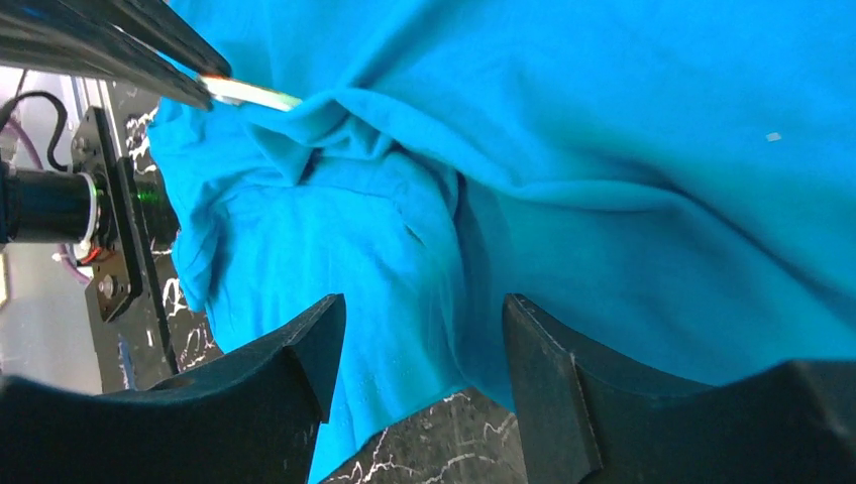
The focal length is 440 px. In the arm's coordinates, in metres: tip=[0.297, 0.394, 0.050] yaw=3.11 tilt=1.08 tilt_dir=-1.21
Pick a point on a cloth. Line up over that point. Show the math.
Cloth: at (583, 155)
Spot straight below the gripper: (437, 296)
Error right in the image ≈ 0.057 m
Error up in the image ≈ 0.045 m
Image right, in the arm's axes = (cos(yaw), sin(yaw)) = (cos(3.11), sin(3.11)) = (-1.000, 0.032)
Image up, in the arm's axes = (-sin(yaw), cos(yaw)) = (-0.032, -1.000)
Move = error right · image right + error up · image up = 0.057 · (-1.000, 0.032) + 0.045 · (-0.032, -1.000) = (-0.058, -0.043) m
Target = tip + move = (0.297, 0.394) + (-0.058, -0.043) = (0.239, 0.351) m
Length of the move = √((-0.058)² + (-0.043)²) = 0.072 m
Already lined up (within 0.02 m)? 0.072 ≥ 0.02, so no
